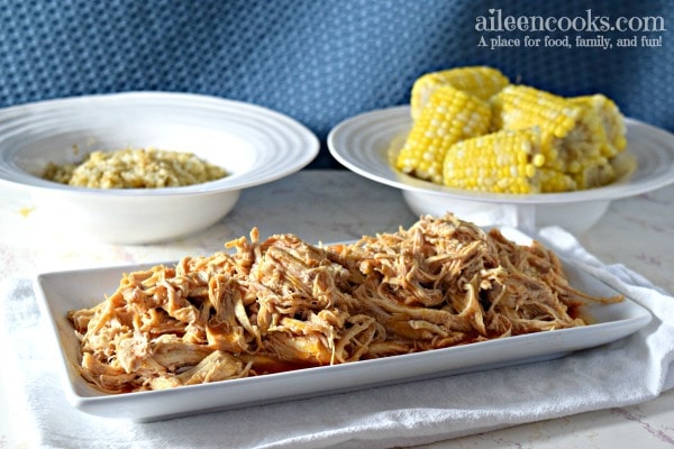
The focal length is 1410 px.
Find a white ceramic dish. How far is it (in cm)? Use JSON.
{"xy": [309, 379], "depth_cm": 76.8}
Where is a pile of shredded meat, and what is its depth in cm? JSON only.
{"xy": [320, 304], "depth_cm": 79.6}
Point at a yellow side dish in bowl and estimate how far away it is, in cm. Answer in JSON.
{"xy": [511, 136], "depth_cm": 101.3}
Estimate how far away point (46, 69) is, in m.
1.161
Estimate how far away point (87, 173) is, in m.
1.024
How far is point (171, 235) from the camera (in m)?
0.993
